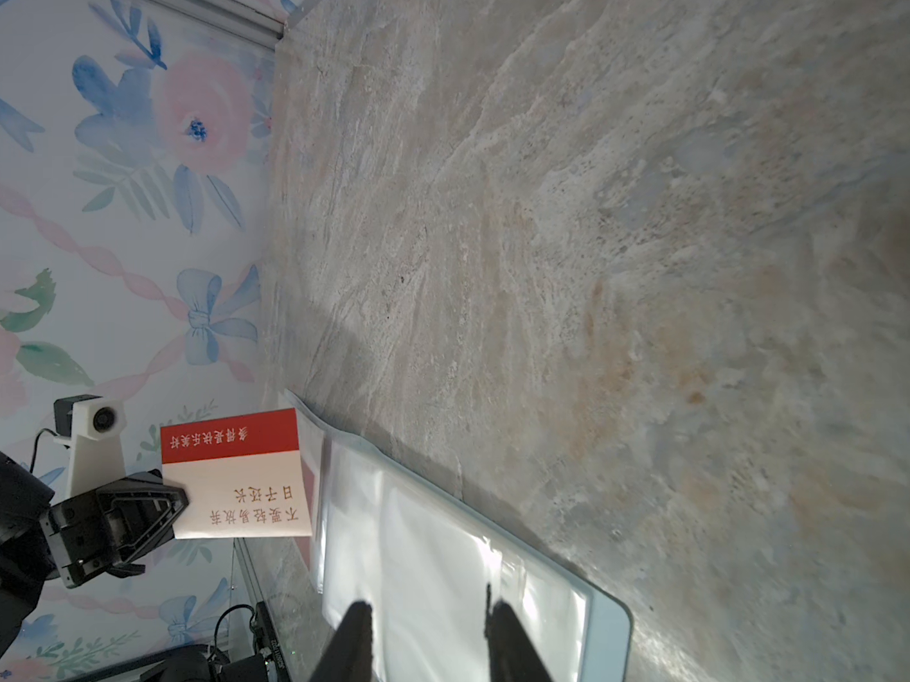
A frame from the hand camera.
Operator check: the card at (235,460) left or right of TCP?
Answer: left
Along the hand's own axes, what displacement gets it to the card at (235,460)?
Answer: 16.3 cm left / 12.0 cm down / 21.7 cm forward
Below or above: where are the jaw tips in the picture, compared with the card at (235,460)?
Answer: below
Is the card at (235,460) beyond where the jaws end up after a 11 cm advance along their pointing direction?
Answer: yes
